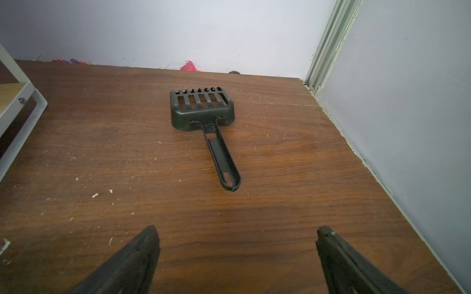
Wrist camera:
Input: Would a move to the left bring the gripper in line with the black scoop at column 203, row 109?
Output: Yep.
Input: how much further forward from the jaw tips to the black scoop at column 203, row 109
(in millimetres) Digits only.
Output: 177
